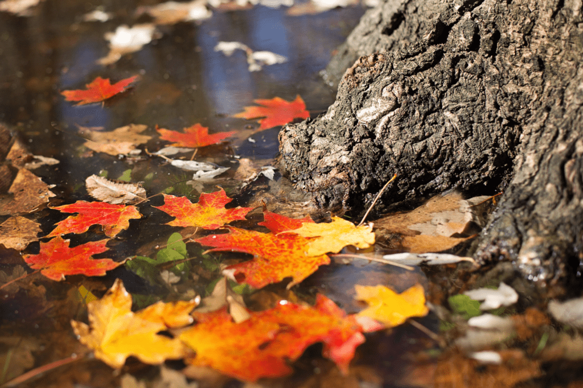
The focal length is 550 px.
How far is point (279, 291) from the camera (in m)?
0.40
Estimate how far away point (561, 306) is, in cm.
36.7
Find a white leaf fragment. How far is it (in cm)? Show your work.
Position in the image: (426, 258)
Endpoints: (382, 257), (475, 261)
Size in the image = sqrt((475 - 382)^2 + (261 - 257)^2) = 93 px
Physical size: about 6.8 cm
Depth = focal length * physical size / size in the image = 550 * 6.8 / 93 = 40.2 cm
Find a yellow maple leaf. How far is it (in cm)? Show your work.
Position in the image: (130, 329)
Endpoints: (71, 324), (191, 321)
Size in the image = sqrt((191 - 71)^2 + (324 - 321)^2) = 120 px
Physical size: about 7.9 cm
Depth = focal length * physical size / size in the image = 550 * 7.9 / 120 = 36.2 cm
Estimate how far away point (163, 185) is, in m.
0.52
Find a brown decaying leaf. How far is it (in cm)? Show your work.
Position in the image: (432, 224)
Endpoints: (379, 236), (488, 197)
Size in the image = sqrt((488 - 379)^2 + (236 - 197)^2) = 116 px
Physical size: about 9.2 cm
Depth = focal length * physical size / size in the image = 550 * 9.2 / 116 = 43.6 cm
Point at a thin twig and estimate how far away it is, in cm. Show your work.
Position in the image: (373, 260)
Endpoints: (330, 255), (414, 268)
Size in the image = sqrt((414 - 330)^2 + (268 - 255)^2) = 85 px
Physical size: about 6.4 cm
Depth = focal length * physical size / size in the image = 550 * 6.4 / 85 = 41.4 cm
